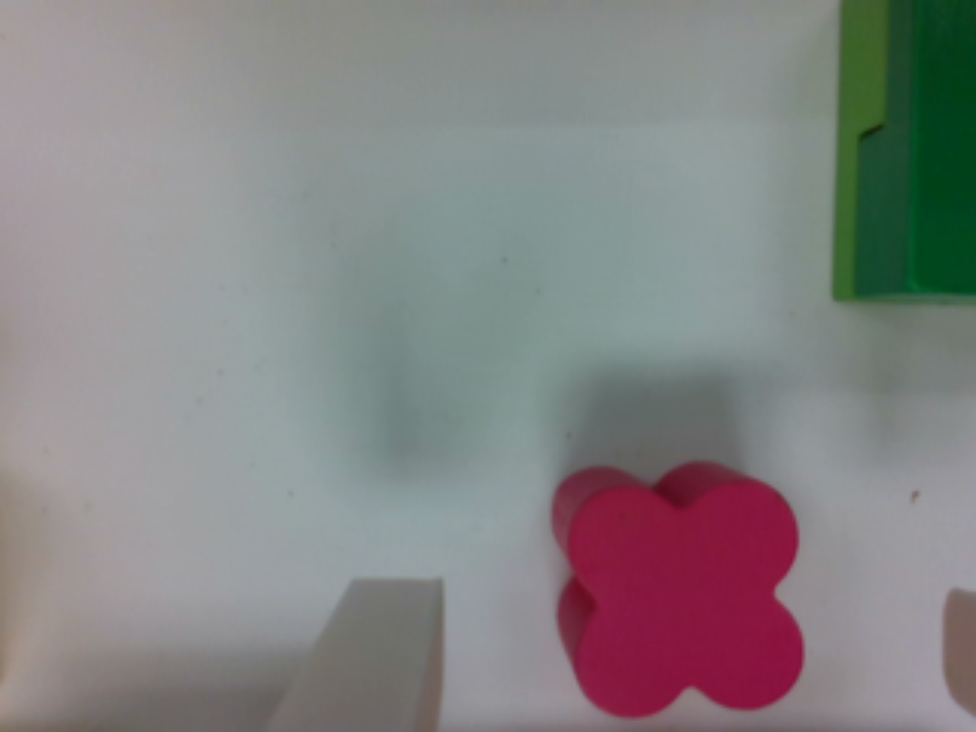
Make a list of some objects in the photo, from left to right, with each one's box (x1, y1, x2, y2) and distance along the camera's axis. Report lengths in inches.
pink flower-shaped block: [552, 464, 805, 717]; 6.3 in
green box: [833, 0, 976, 299]; 6.2 in

